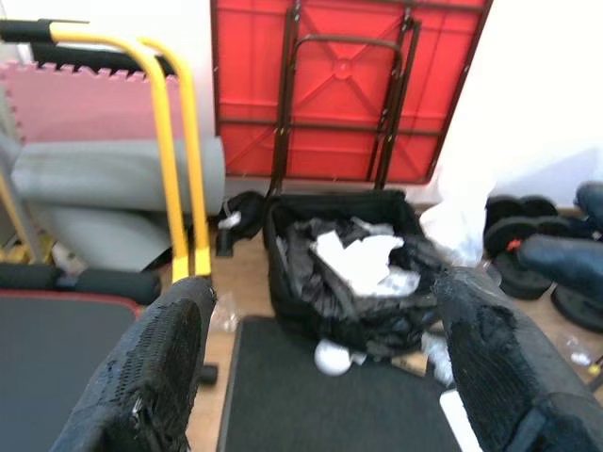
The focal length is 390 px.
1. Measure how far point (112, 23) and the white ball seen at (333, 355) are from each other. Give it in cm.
I get 120.6 centimeters.
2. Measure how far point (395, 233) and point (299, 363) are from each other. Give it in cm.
I get 51.7 centimeters.
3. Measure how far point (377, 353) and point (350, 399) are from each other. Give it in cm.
I get 14.7 centimeters.
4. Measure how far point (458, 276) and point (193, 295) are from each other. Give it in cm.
I get 6.4 centimeters.
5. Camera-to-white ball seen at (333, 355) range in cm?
Looks like 104.3 centimeters.
